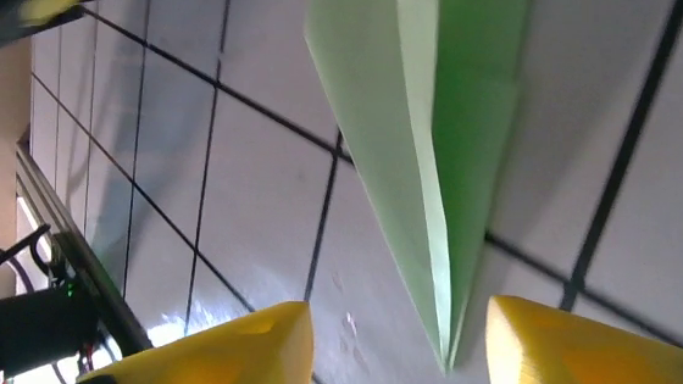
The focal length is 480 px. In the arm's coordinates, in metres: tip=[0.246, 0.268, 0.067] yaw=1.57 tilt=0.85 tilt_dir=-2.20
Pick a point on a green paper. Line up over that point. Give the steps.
Green paper: at (417, 14)
Where the gripper would land: (537, 264)
Offset right in the image ≈ -0.038 m
Offset up in the image ≈ 0.078 m
Image right, in the arm's axes = (cos(yaw), sin(yaw)) = (cos(1.57), sin(1.57)) = (0.001, 1.000)
Image up, in the arm's axes = (-sin(yaw), cos(yaw)) = (-1.000, 0.001)
Move = offset right · image right + offset up · image up = -0.038 · (0.001, 1.000) + 0.078 · (-1.000, 0.001) = (-0.078, -0.038) m
New position = tip + move = (0.246, 0.268) + (-0.078, -0.038) = (0.168, 0.230) m
Length of the move = √((-0.078)² + (-0.038)²) = 0.087 m
Lined up before the move (within 0.02 m)? 0.087 ≥ 0.02, so no
